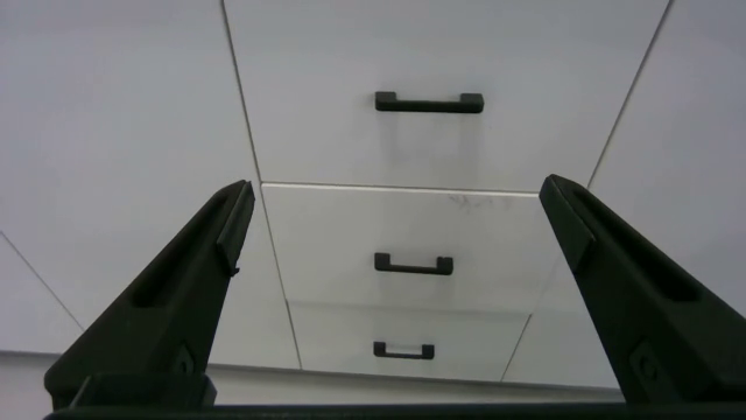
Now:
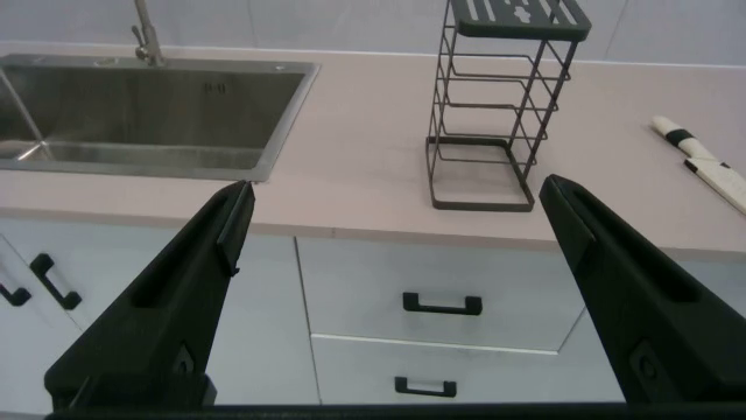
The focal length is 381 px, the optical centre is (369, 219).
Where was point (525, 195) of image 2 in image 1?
out of view
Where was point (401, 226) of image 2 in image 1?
out of view
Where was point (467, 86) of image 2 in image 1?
out of view
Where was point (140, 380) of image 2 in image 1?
on the gripper
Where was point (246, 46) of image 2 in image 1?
out of view
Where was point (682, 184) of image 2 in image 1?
out of view
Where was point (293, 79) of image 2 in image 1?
out of view
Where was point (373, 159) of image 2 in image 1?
out of view
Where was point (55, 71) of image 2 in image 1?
out of view
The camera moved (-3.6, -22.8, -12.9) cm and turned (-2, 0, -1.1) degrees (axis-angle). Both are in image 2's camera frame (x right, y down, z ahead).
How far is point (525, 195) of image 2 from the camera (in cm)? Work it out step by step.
In image 1: out of view, so can't triangulate
Estimated depth ≈ 44.2 cm
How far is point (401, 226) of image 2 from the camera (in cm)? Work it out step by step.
In image 1: out of view, so can't triangulate
Estimated depth ≈ 39.5 cm
